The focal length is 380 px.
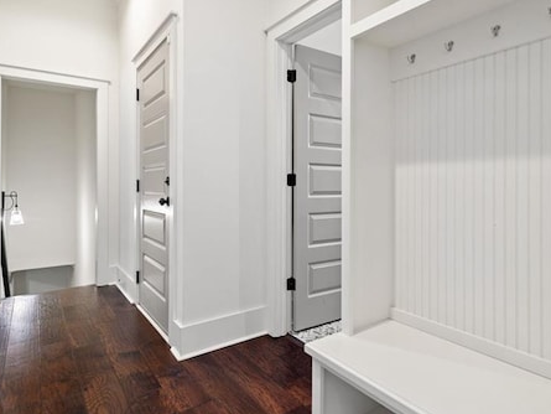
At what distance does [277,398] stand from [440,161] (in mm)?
1372

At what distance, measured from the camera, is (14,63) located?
145 inches

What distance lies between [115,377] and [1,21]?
336 centimetres

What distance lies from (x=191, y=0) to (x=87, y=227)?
12.2 ft

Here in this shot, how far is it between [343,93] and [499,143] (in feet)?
2.00

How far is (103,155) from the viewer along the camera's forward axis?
4.11 meters

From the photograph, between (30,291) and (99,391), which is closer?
(99,391)

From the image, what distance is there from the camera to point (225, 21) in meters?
2.46

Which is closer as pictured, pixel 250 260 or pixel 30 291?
pixel 250 260

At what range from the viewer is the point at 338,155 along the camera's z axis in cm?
281

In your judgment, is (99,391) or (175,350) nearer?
(99,391)

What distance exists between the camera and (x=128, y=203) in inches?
156

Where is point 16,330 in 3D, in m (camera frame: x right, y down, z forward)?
(-1.83, 0.87, 3.01)

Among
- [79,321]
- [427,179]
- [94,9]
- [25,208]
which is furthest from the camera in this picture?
[25,208]

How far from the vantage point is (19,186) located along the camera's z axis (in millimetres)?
5423

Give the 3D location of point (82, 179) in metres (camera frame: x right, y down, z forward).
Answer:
(-2.54, -0.39, 5.35)

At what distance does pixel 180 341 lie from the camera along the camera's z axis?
7.93 feet

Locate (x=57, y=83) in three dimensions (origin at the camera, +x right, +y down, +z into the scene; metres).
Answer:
(-2.09, -1.21, 3.88)

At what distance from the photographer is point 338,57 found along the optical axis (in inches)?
109

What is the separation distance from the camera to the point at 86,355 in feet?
8.31

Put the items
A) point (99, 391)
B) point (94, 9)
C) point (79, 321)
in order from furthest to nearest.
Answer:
point (94, 9) → point (79, 321) → point (99, 391)

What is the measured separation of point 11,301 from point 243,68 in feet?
9.74

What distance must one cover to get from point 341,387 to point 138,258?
102 inches
